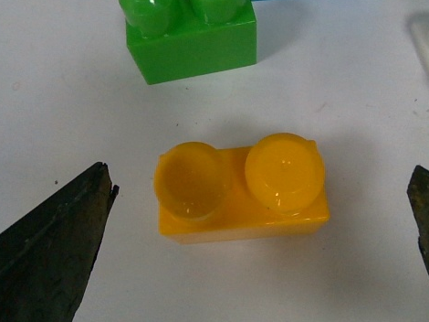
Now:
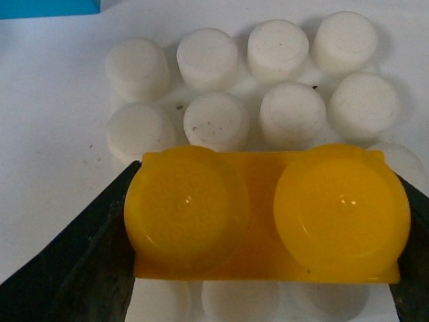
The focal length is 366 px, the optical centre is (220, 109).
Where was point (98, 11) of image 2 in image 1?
out of view
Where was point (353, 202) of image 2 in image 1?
moved
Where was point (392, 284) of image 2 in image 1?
on the gripper
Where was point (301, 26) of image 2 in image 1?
out of view
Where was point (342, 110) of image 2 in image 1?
out of view
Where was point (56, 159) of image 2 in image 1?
[387, 111]
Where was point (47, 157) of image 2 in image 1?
[378, 110]
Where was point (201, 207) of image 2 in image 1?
moved
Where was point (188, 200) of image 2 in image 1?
moved
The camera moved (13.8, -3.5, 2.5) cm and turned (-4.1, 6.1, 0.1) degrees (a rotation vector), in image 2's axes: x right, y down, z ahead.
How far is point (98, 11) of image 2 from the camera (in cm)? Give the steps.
Same point in image 1: out of view, so can't triangulate
Depth by eye ~ 19.5 cm
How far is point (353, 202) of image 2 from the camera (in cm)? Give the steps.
Same point in image 1: it moved, so can't triangulate
Depth by eye ~ 6.9 cm
